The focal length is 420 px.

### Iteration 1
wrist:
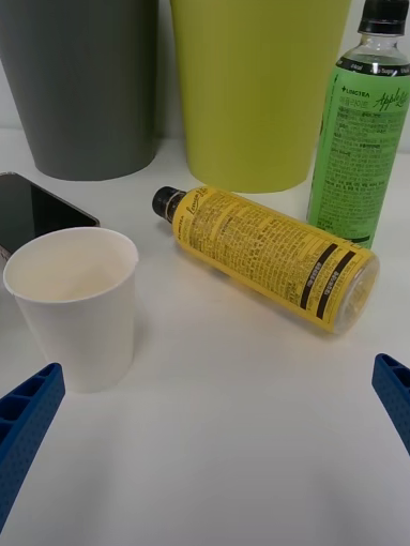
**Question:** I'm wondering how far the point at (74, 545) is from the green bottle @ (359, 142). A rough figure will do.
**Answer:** The distance from the green bottle @ (359, 142) to the point at (74, 545) is 30 centimeters.

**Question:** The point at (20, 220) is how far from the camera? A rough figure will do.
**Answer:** Relative to the camera, the point at (20, 220) sits at a depth of 37 centimeters.

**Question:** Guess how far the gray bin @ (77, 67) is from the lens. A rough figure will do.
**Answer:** The gray bin @ (77, 67) is at a depth of 42 centimeters.


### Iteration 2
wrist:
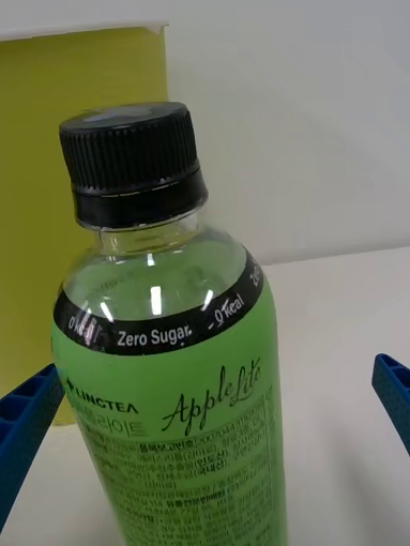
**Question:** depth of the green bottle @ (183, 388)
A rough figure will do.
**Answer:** The distance from the camera to the green bottle @ (183, 388) is 9 centimeters.

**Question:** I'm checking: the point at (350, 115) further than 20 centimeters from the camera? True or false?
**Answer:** True

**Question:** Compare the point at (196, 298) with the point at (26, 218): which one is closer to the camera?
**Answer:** Measured from the camera, the closer of the point at (196, 298) and the point at (26, 218) is the point at (196, 298).

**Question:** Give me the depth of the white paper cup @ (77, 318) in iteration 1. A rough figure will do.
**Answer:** Measured from the camera, the white paper cup @ (77, 318) in iteration 1 is 22 centimeters away.

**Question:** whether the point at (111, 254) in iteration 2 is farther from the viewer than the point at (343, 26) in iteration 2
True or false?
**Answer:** False


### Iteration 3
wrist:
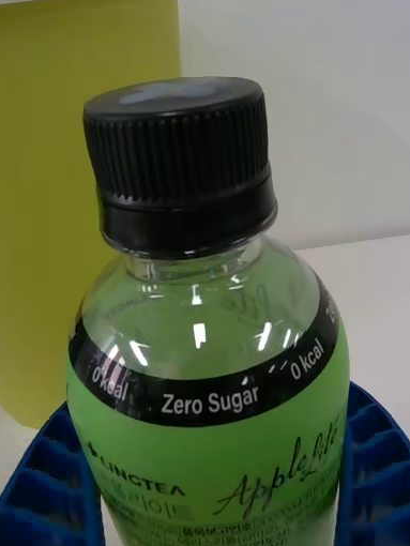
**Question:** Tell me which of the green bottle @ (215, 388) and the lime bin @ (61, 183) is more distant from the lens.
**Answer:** Depth comparison of the green bottle @ (215, 388) and the lime bin @ (61, 183): the farther is the lime bin.

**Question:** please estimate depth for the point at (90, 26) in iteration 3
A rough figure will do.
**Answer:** The distance between the camera and the point at (90, 26) in iteration 3 comes out to 15 centimeters.

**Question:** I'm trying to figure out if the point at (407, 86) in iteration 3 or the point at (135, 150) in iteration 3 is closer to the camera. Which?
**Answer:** Comparing the point at (407, 86) in iteration 3 and the point at (135, 150) in iteration 3, the smaller distance from the camera belongs to the point at (135, 150) in iteration 3.

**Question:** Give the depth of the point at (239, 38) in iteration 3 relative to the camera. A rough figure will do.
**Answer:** Along the camera's viewing axis, the point at (239, 38) in iteration 3 is 30 centimeters out.

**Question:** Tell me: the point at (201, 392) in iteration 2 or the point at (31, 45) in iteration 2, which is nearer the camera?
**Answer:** For the point at (201, 392) in iteration 2 versus the point at (31, 45) in iteration 2, closer to the camera is the point at (201, 392) in iteration 2.

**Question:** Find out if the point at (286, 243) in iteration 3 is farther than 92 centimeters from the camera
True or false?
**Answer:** False

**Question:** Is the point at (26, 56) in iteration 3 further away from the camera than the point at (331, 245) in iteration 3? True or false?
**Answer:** False

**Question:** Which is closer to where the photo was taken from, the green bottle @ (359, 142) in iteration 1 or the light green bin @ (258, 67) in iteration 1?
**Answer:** Between the light green bin @ (258, 67) in iteration 1 and the green bottle @ (359, 142) in iteration 1, the nearer to the camera turns out to be the green bottle.

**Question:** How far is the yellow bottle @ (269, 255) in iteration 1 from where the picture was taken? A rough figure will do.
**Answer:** Along the camera's viewing axis, the yellow bottle @ (269, 255) in iteration 1 is 29 centimeters out.

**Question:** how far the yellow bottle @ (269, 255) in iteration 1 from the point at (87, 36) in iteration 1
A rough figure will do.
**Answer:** The point at (87, 36) in iteration 1 lies at a distance from the yellow bottle @ (269, 255) in iteration 1 of about 29 centimeters.

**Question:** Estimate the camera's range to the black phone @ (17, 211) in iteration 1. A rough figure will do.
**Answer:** The black phone @ (17, 211) in iteration 1 has a depth from the camera of 38 centimeters.

